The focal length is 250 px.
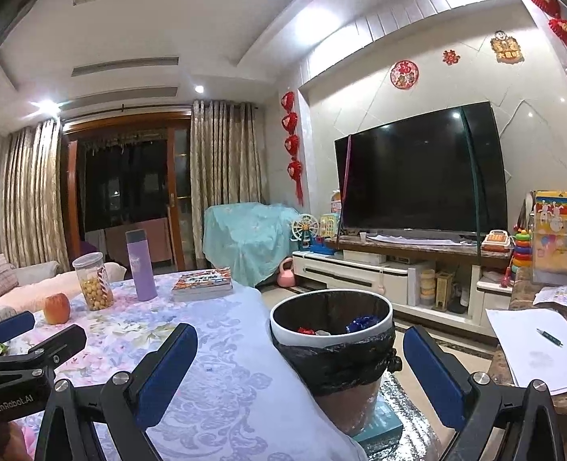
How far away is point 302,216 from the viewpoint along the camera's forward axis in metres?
2.240

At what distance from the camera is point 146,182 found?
326.0cm

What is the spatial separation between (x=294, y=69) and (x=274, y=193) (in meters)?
1.518

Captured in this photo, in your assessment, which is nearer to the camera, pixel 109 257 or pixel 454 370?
pixel 454 370

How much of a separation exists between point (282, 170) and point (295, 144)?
1.605 feet

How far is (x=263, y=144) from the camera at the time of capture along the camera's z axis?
3.160m

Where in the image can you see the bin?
(332, 328)

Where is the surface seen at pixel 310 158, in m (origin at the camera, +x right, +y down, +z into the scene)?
(0.249, -0.704, 2.319)

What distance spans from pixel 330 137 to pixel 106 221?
10.736 feet

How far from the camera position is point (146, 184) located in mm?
3265

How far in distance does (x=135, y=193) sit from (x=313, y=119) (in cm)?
270.9

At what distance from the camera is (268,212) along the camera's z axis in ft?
7.986

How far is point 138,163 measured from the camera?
123.38 inches

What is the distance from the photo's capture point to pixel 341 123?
1994 mm

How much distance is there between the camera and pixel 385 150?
1.425 metres

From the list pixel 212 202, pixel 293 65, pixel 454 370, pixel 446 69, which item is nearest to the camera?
pixel 454 370

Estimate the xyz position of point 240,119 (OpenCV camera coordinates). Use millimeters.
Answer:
(-566, -1448, 2974)
